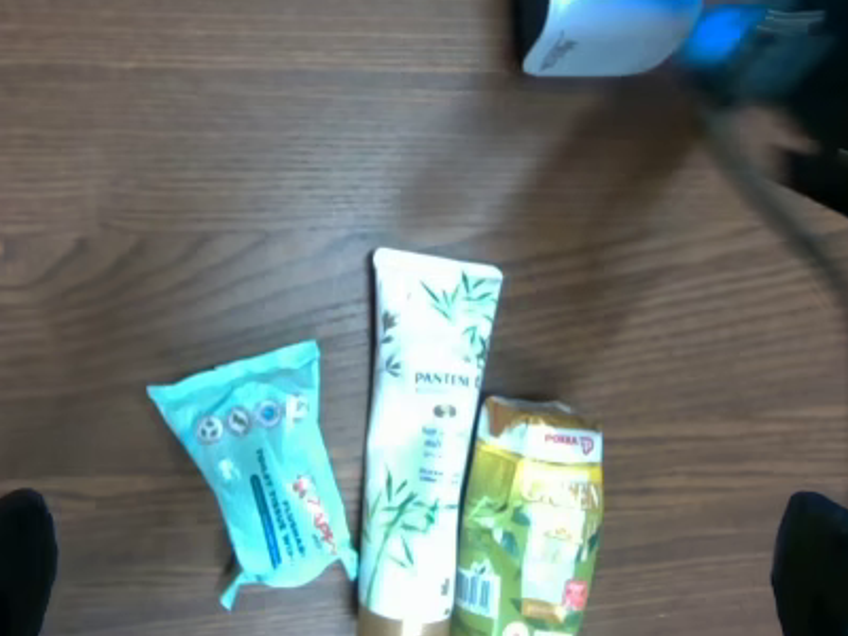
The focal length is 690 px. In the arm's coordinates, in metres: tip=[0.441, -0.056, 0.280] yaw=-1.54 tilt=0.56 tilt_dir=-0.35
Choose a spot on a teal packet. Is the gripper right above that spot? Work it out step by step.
Teal packet: pixel (242, 410)
Going straight down, the gripper lands at: (284, 380)
Offset right in the image ~ -0.020 m
Offset up in the image ~ -0.014 m
Image right, in the arm's axes = (cos(yaw), sin(yaw)) = (cos(-1.54), sin(-1.54)) = (0.031, -1.000)
Image up, in the arm's axes = (-sin(yaw), cos(yaw)) = (1.000, 0.031)
Move = offset right * image right + offset up * image up = -0.020 * (0.031, -1.000) + (-0.014) * (1.000, 0.031) = (-0.015, 0.020) m
Target = tip + move = (0.441, -0.056) + (-0.015, 0.020) = (0.426, -0.036) m
Length of the move = sqrt((-0.015)**2 + 0.020**2) = 0.025 m
Lined up (within 0.02 m)? 0.025 >= 0.02, so no
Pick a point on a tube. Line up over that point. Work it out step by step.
Tube: pixel (435, 291)
Going straight down, the gripper lands at: (284, 380)
Offset right in the image ~ 0.081 m
Offset up in the image ~ 0.048 m
Image right, in the arm's axes = (cos(yaw), sin(yaw)) = (cos(-1.54), sin(-1.54)) = (0.031, -1.000)
Image up, in the arm's axes = (-sin(yaw), cos(yaw)) = (1.000, 0.031)
Move = offset right * image right + offset up * image up = 0.081 * (0.031, -1.000) + 0.048 * (1.000, 0.031) = (0.051, -0.080) m
Target = tip + move = (0.441, -0.056) + (0.051, -0.080) = (0.492, -0.136) m
Length of the move = sqrt(0.051**2 + (-0.080)**2) = 0.095 m
Lined up to begin with (within 0.02 m)? 0.095 >= 0.02, so no
